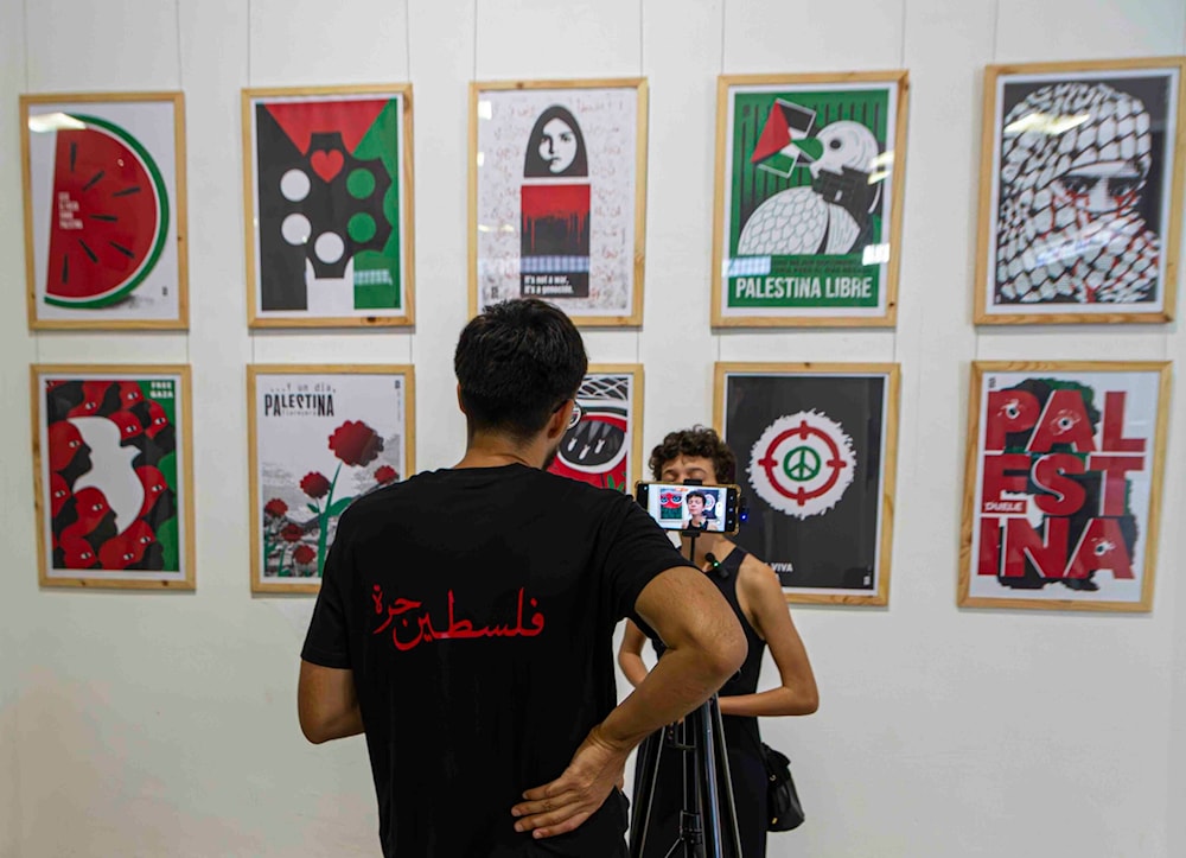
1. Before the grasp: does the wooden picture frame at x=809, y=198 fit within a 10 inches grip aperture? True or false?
false
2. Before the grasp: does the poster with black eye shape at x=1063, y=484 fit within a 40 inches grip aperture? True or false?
true
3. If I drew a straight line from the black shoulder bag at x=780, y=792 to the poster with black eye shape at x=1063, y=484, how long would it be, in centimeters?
About 111.5 centimeters, straight-line.
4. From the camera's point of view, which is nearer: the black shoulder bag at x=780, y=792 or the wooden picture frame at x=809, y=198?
Looks like the black shoulder bag.
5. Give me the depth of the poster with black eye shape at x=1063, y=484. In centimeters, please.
198.8 centimeters from the camera.
